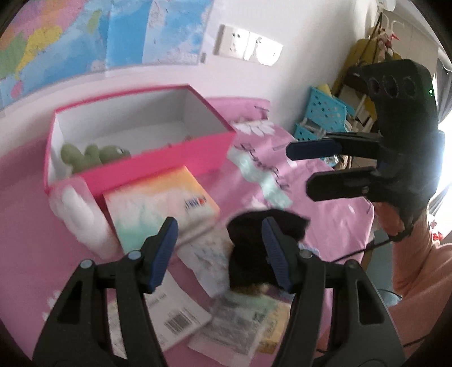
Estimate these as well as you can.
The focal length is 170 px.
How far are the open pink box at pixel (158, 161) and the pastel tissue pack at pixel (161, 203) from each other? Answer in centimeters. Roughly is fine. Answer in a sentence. The straight-line distance between the open pink box at pixel (158, 161) and the pastel tissue pack at pixel (161, 203) is 5 centimetres.
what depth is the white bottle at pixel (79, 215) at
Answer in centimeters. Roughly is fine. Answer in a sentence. From the viewpoint of this photo, the white bottle at pixel (79, 215) is 11 centimetres away.
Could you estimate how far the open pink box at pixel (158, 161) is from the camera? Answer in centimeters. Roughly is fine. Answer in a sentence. Along the camera's viewing axis, the open pink box at pixel (158, 161) is 21 centimetres out.
